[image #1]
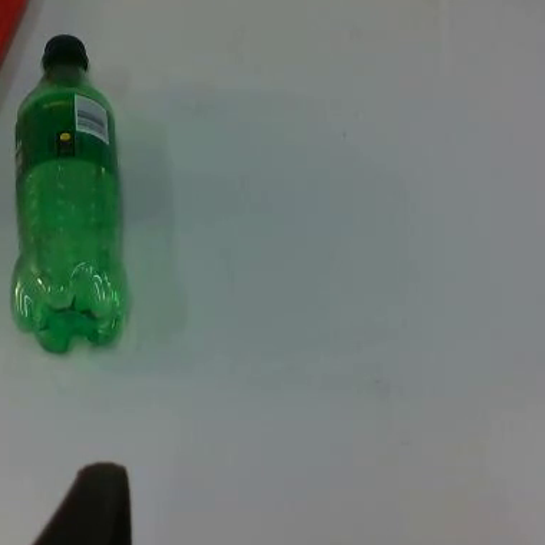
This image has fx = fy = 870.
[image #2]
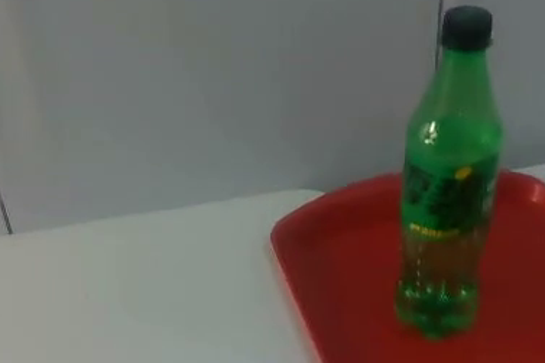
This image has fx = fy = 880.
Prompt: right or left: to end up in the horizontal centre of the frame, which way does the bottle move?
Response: left

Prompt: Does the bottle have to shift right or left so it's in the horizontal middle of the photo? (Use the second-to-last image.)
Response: right

